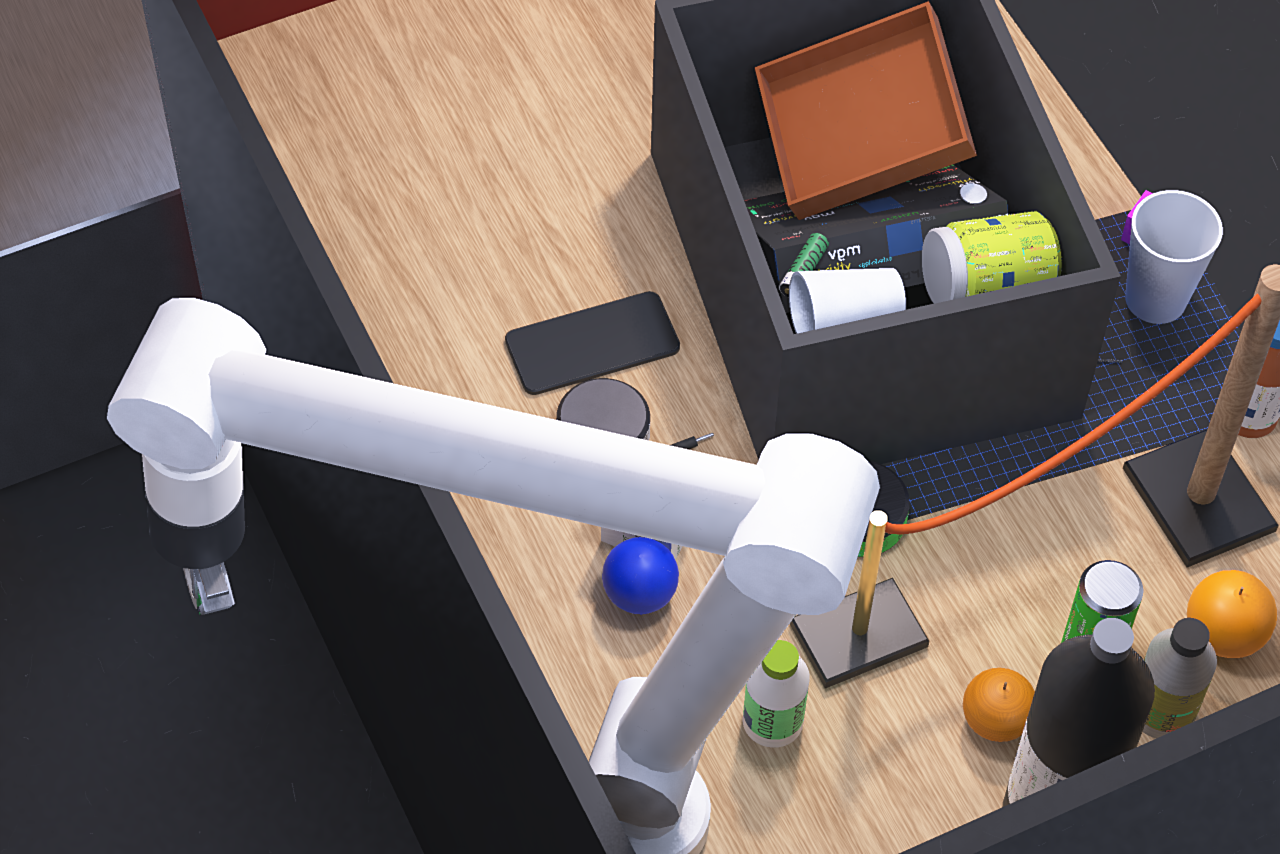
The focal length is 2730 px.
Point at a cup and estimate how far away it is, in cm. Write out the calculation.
Location: (1169, 253)
Endpoints: (1133, 313), (1192, 195)
Span in pixels = sqrt((1192 - 1133)^2 + (313 - 195)^2) = 132 px
Actual span: about 12.4 cm
Distance from the camera = focal length * actual span / span in pixels = 2730 * 12.4 / 132 = 256.5 cm
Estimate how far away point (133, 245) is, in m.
3.06
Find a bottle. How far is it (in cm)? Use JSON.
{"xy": [776, 697], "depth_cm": 224.6}
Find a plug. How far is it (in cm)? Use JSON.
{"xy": [691, 442], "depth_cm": 247.2}
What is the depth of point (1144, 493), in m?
2.45
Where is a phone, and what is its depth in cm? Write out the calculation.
Location: (592, 342)
Endpoints: (514, 365), (669, 320)
Span in pixels = sqrt((669 - 514)^2 + (365 - 320)^2) = 161 px
Actual span: about 15.2 cm
Distance from the camera = focal length * actual span / span in pixels = 2730 * 15.2 / 161 = 257.7 cm
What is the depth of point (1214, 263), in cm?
352.5
